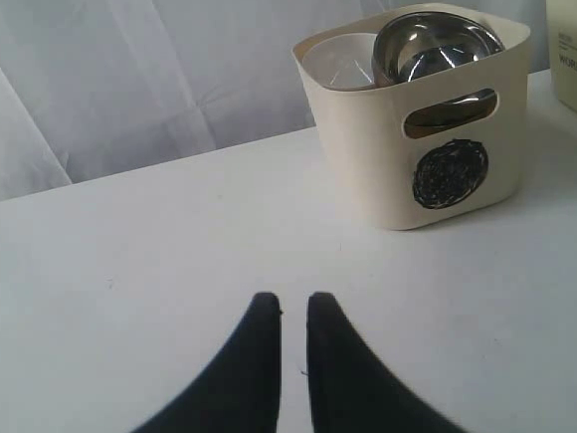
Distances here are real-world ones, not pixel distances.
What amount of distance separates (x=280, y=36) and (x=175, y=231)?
33.3cm

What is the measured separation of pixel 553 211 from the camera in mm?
426

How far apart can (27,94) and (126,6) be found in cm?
21.1

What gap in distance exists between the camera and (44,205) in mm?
738

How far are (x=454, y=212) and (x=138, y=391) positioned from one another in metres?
0.300

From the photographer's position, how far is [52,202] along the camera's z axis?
742 millimetres

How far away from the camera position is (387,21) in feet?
1.830

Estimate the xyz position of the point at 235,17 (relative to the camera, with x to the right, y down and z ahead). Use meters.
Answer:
(-0.075, -0.282, 0.686)

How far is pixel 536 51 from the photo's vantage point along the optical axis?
27.21 inches

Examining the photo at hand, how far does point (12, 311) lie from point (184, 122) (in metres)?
0.383

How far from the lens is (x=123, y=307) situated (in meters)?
0.460

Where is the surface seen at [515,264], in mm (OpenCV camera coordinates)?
(174, 36, 382)

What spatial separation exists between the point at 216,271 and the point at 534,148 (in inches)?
14.13

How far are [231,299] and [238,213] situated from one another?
153 mm

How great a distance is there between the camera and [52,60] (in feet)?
2.339

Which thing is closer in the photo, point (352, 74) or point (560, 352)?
point (560, 352)

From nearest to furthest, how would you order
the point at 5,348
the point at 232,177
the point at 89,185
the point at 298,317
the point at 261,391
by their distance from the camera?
the point at 261,391
the point at 298,317
the point at 5,348
the point at 232,177
the point at 89,185

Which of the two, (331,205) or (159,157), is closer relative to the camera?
(331,205)

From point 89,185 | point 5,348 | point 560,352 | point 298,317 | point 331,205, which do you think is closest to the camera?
point 560,352

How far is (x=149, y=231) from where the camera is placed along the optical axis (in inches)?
22.74

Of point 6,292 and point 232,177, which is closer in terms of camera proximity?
point 6,292

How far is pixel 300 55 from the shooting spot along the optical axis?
53.5 cm

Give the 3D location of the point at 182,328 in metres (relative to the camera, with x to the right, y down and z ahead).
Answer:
(-0.088, 0.093, 0.413)
